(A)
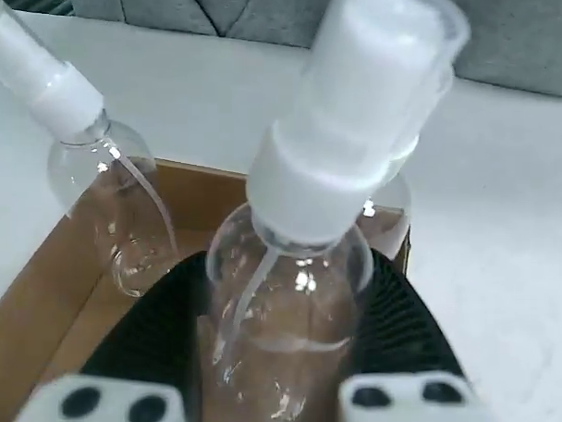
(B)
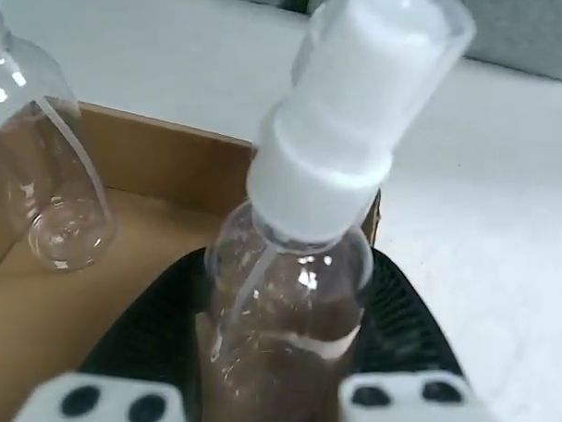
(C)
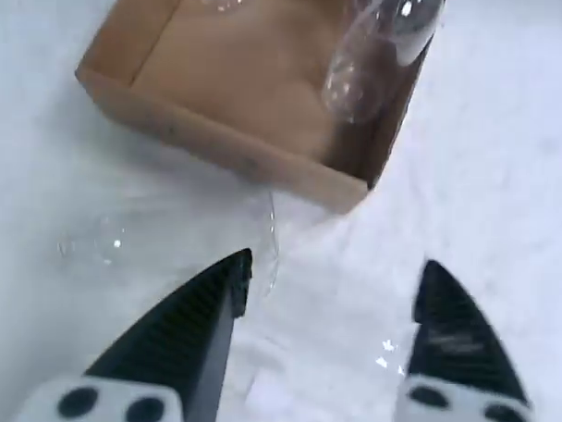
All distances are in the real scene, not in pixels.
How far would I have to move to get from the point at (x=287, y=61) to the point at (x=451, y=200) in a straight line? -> 13.7 centimetres.
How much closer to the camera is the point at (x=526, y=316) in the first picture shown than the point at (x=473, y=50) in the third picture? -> 5.9 centimetres.
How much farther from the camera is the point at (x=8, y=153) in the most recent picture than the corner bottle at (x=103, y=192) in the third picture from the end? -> 8.1 centimetres.
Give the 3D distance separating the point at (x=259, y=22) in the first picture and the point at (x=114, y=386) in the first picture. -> 34.9 centimetres.
